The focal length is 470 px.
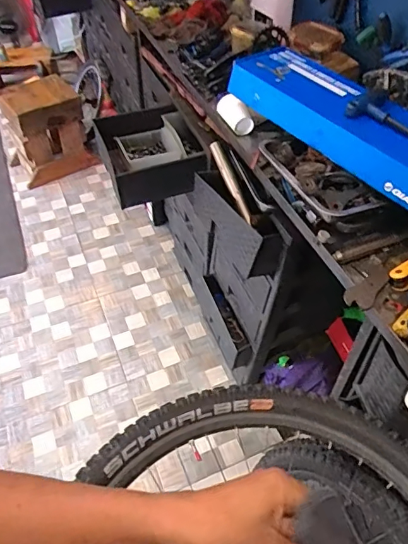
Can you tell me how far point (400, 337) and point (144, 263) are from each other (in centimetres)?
136.7

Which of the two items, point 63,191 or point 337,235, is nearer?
point 337,235

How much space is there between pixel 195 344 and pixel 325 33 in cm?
109.3

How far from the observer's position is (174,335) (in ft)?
5.700

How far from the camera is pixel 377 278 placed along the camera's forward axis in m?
0.806

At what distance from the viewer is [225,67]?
3.932 ft

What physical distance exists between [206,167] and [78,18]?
1.739 metres

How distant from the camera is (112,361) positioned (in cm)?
165.8

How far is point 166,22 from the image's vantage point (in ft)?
4.719

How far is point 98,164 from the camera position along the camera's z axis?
90.95 inches

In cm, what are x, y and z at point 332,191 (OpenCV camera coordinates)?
(24.0, -15.1, 85.5)

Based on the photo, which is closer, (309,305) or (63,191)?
(309,305)

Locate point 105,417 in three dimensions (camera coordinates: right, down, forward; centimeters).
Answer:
(-32.1, 47.1, 154.4)

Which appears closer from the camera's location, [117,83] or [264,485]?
[264,485]

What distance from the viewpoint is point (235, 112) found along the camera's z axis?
3.831 ft

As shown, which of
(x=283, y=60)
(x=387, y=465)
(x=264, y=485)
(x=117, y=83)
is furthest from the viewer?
(x=117, y=83)

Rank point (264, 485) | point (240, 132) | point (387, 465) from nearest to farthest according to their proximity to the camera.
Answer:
point (264, 485)
point (387, 465)
point (240, 132)

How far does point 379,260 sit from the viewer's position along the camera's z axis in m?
0.840

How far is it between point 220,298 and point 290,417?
2.525 feet

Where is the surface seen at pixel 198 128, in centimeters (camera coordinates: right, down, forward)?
(-1.7, -40.8, 130.9)

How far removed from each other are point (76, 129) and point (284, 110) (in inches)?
61.78

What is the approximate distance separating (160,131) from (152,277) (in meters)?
0.664

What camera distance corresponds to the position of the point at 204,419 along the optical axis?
80.7 cm
